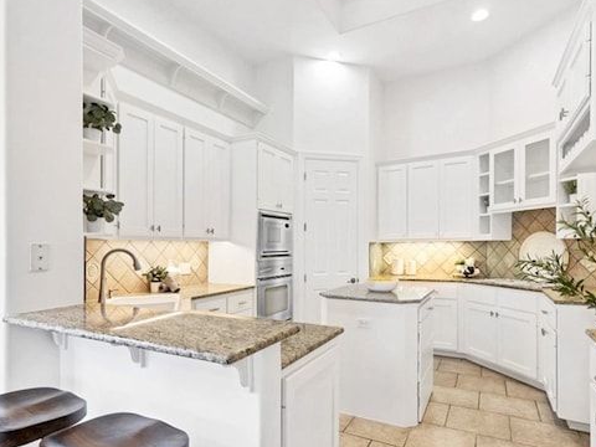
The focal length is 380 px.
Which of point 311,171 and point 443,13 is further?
point 311,171

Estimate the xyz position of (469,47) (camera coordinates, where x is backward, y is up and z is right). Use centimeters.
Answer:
(-435, 200, 196)

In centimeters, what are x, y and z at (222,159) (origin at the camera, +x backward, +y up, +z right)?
(-377, 64, -75)

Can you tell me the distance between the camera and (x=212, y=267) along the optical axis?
13.0 ft

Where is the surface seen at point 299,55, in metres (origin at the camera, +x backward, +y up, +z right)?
(-4.49, 1.98, 0.02)

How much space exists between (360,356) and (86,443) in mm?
2143

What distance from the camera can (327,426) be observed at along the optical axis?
5.49 ft

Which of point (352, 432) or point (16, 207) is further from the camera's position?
point (352, 432)

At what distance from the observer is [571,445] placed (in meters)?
2.47

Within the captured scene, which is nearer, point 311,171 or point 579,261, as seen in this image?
point 579,261

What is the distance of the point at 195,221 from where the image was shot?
11.2 ft

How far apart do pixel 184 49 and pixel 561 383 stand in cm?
422

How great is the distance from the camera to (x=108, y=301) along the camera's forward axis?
271cm

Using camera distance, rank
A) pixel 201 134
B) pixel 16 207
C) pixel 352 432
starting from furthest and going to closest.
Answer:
pixel 201 134
pixel 352 432
pixel 16 207

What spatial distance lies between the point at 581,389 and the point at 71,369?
3189mm

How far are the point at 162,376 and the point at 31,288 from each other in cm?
70

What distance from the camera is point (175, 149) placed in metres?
3.18

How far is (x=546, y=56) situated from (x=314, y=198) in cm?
276

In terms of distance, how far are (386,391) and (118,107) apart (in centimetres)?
280

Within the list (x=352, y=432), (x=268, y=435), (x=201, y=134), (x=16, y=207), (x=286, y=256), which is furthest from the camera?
(x=286, y=256)

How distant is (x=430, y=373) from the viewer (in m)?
3.17

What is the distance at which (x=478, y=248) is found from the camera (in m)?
4.66

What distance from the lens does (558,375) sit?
2748 mm
